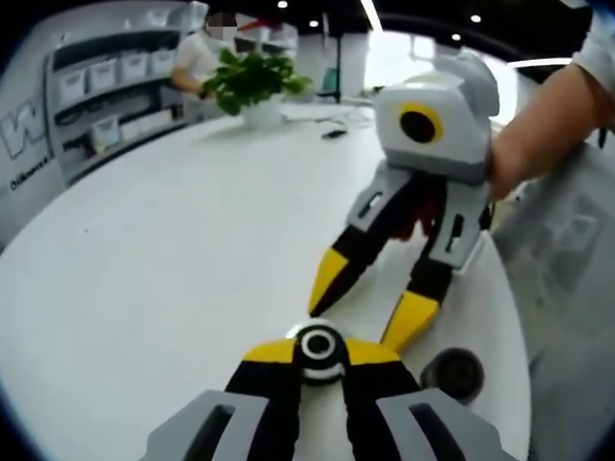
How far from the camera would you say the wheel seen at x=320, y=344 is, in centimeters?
approx. 12.0 centimeters

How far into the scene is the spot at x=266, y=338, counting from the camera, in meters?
approx. 0.140 meters

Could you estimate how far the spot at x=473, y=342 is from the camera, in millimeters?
approx. 123 millimeters

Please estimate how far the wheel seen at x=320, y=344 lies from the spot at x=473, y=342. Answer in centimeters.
approx. 11.9 centimeters

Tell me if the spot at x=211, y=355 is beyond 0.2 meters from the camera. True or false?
false

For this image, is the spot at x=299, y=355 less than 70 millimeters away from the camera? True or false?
false

